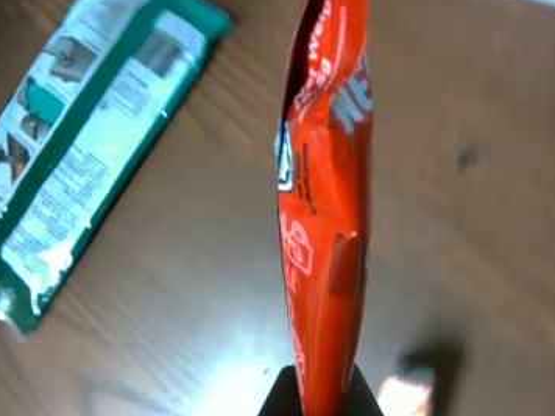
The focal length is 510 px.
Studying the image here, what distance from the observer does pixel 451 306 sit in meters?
0.322

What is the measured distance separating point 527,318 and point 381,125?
0.160m

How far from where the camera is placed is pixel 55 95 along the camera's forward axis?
42.1cm

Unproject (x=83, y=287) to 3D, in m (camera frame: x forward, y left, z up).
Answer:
(0.414, 0.155, -0.064)

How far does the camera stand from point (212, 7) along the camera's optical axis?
395mm

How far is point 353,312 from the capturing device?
2.74 inches

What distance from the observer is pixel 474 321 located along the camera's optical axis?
31.6cm

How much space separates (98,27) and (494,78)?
0.305m

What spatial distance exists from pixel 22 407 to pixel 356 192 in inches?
17.65

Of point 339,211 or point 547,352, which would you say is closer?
point 339,211

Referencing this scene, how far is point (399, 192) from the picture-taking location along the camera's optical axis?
1.121 ft

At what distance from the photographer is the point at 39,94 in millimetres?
426

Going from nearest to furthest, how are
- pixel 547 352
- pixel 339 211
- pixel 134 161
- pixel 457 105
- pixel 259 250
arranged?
pixel 339 211
pixel 547 352
pixel 457 105
pixel 259 250
pixel 134 161

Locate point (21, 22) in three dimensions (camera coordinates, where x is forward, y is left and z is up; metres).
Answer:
(0.467, 0.227, 0.164)

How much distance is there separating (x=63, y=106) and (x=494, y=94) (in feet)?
1.075

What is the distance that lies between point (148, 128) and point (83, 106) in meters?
0.062

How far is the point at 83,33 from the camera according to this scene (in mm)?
419

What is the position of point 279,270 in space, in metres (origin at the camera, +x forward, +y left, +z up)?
(0.363, -0.002, -0.045)

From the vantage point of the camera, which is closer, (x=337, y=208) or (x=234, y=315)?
(x=337, y=208)

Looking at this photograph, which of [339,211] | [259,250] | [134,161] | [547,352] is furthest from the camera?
[134,161]

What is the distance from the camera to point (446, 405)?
316mm
